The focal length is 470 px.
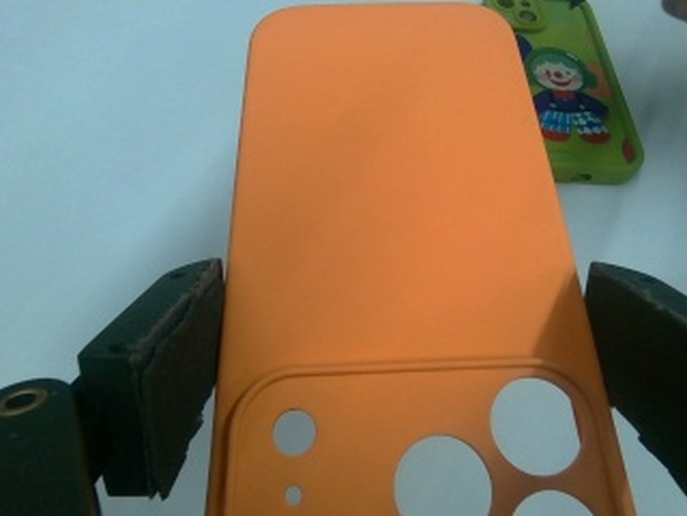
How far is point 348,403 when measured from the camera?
77mm

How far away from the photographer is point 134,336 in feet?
0.217

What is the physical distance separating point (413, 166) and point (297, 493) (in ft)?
0.214

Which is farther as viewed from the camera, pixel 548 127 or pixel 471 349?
pixel 548 127

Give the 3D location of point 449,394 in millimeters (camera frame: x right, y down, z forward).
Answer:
(18, 23, 77)

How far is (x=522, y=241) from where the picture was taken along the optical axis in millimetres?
89

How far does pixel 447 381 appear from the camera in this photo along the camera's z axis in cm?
7.8

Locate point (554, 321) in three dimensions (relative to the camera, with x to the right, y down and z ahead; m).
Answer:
(0.038, 0.011, 0.082)

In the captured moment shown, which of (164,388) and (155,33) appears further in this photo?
(155,33)

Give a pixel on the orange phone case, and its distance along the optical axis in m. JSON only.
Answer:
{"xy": [396, 248], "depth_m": 0.090}

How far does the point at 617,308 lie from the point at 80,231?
22.9cm

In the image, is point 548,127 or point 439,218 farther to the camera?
point 548,127

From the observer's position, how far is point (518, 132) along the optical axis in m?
0.100

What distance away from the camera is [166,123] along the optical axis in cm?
25.9

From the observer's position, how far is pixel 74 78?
270 millimetres

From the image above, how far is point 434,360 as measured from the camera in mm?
80

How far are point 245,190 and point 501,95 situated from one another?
0.061 meters

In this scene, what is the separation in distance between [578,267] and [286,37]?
186 millimetres
